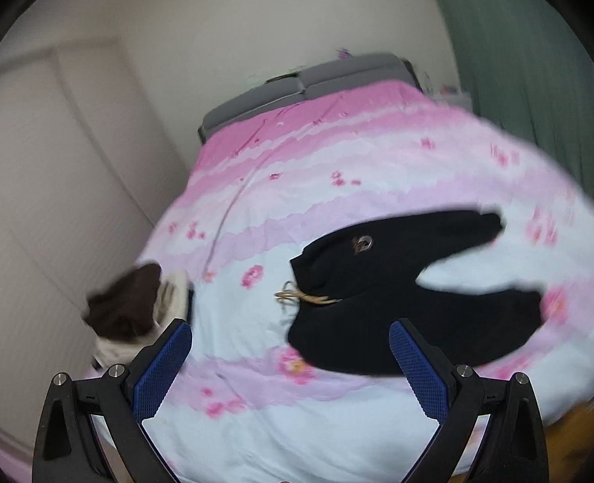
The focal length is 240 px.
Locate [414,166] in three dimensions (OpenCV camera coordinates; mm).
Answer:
(385, -249, 685)

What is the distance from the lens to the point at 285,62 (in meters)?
1.59

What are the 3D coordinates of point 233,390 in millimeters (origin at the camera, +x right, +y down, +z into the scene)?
(-128, 299, 399)

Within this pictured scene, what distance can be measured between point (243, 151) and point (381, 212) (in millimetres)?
1011

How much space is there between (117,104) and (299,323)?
220.0cm

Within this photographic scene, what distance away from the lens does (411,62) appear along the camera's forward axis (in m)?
1.48

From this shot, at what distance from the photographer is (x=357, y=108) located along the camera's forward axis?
122.1cm

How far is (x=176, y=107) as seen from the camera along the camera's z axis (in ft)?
5.80

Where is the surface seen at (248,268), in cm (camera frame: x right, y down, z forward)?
(-13.0, 7.3, 62.4)

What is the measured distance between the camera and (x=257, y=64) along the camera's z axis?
1.60 metres

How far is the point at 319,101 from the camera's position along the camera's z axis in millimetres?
1348

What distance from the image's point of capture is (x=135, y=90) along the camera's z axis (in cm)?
152.7

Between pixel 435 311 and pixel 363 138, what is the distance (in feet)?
2.61

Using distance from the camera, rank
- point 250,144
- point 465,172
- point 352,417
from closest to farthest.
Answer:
point 352,417, point 465,172, point 250,144

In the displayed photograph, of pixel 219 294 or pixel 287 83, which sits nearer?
pixel 219 294

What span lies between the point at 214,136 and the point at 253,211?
1.05m

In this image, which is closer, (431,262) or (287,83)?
(431,262)

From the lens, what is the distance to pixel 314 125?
4.004 ft

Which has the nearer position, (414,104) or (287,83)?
(414,104)

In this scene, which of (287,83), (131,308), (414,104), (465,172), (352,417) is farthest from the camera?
(287,83)

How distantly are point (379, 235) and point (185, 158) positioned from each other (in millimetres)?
2246

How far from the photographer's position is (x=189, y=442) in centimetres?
32.5

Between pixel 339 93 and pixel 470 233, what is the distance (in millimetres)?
1310
